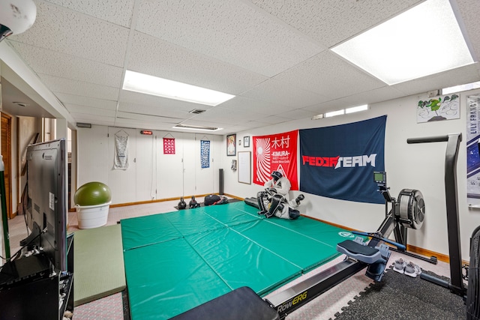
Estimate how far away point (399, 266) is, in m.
2.482
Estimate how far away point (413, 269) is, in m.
2.396
